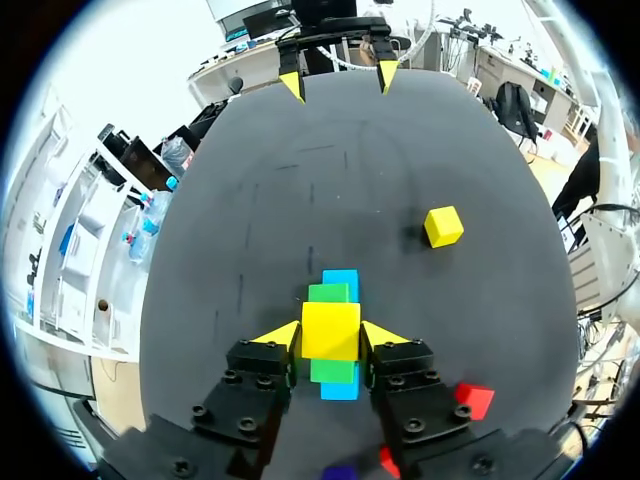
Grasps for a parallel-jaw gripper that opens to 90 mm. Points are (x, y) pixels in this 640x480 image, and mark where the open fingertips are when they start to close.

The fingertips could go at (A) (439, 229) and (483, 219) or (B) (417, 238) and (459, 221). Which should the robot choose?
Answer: B

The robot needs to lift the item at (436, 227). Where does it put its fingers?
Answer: [[437, 201], [444, 265]]

